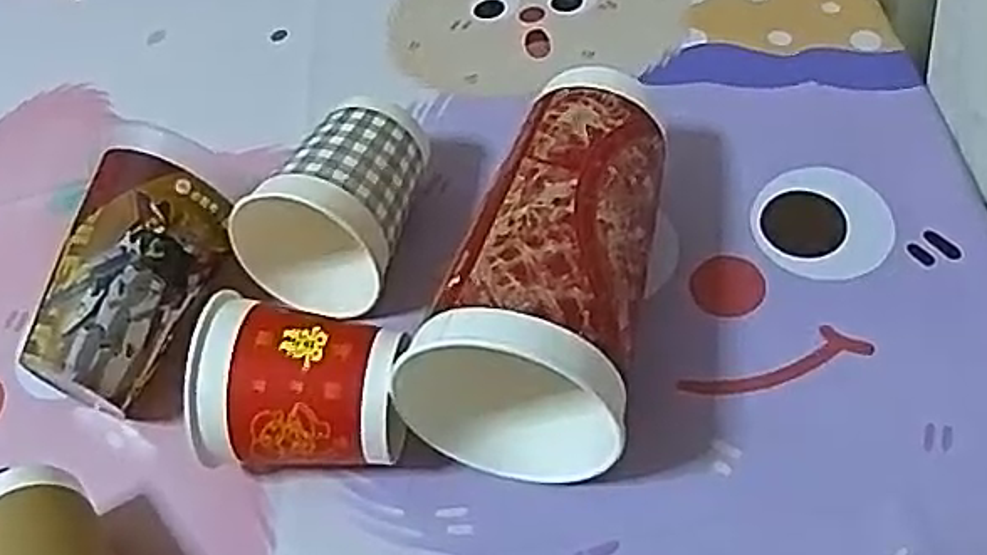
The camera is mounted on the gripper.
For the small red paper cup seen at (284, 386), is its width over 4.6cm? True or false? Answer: True
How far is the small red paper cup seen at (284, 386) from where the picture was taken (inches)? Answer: Roughly 17.3in.
